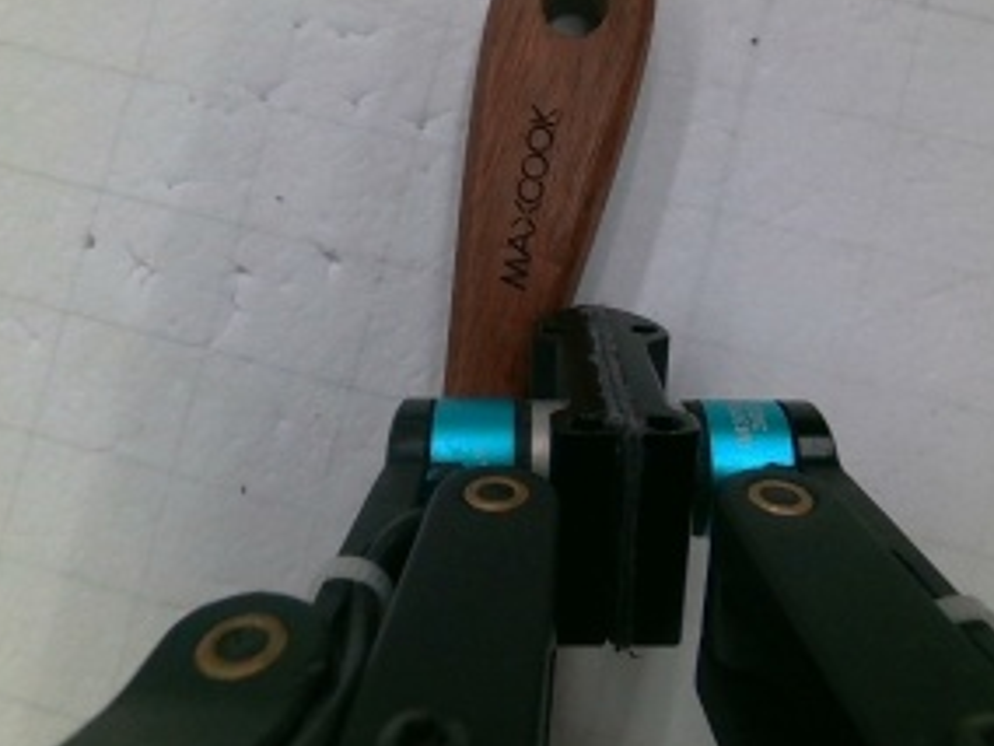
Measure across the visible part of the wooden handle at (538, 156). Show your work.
True span ≈ 2.1 cm
Edge pixels: (471, 141), (614, 173)
Apparent span = √((614 − 471)² + (173 − 141)²) = 147 px
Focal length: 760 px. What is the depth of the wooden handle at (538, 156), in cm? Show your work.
Distance = focal length × true span ÷ apparent span = 760 × 2.1 ÷ 147 = 10.9 cm
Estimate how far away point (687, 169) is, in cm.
11.7
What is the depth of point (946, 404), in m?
0.112
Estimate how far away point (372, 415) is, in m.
0.116
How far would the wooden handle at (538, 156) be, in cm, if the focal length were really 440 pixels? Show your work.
Distance = focal length × true span ÷ apparent span = 440 × 2.1 ÷ 147 = 6.3 cm
